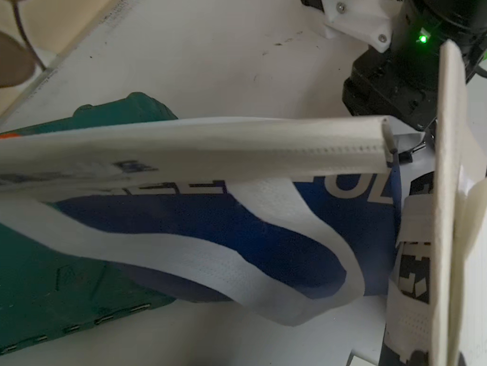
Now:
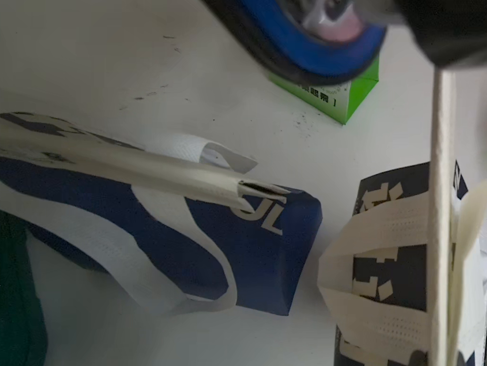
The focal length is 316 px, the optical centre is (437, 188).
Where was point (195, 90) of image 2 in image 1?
[325, 37]
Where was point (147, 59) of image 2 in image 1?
[288, 5]
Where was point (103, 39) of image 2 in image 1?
out of view
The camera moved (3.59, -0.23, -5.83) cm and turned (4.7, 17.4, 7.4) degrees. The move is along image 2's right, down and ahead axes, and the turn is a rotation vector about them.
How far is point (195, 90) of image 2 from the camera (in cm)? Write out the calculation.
In image 1: (325, 37)
Lens distortion: small, but non-square pixels can throw off triangulation
Depth: about 40.9 cm
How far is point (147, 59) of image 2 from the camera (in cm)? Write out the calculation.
In image 1: (288, 5)
Lens distortion: small, but non-square pixels can throw off triangulation
Depth: about 40.7 cm
